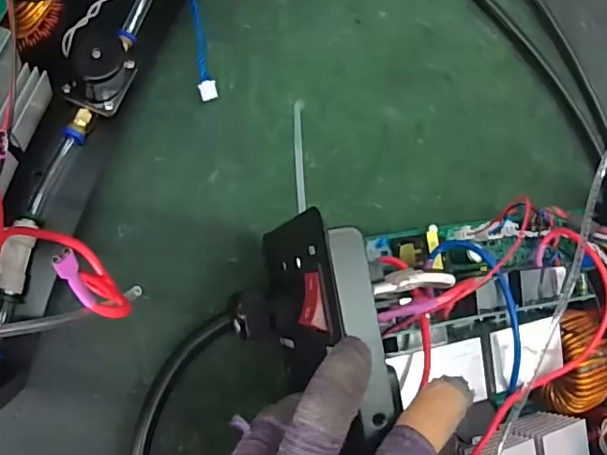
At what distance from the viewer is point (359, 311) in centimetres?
21.4

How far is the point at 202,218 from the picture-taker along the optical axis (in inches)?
12.83

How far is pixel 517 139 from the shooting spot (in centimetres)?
40.0

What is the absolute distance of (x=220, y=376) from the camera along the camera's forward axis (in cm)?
30.9

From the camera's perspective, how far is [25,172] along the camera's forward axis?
265mm

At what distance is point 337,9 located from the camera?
37.1 cm

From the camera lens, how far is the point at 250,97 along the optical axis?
340mm

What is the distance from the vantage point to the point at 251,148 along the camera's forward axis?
0.335 metres

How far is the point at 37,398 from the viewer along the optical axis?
28.8 centimetres
